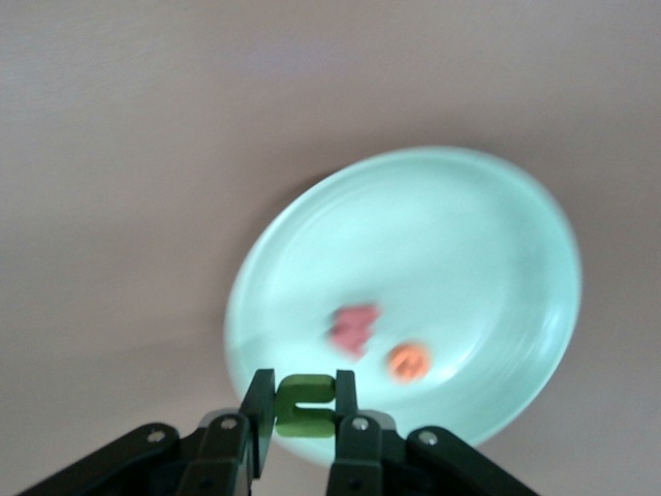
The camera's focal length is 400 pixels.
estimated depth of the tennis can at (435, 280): not in view
the green plate at (485, 238) depth (from camera): 0.23 meters
the surface at (41, 474) camera depth: 0.25 meters
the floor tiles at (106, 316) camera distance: not in view
lens-to-surface at (283, 68) distance: 0.19 meters
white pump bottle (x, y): can't see any white pump bottle
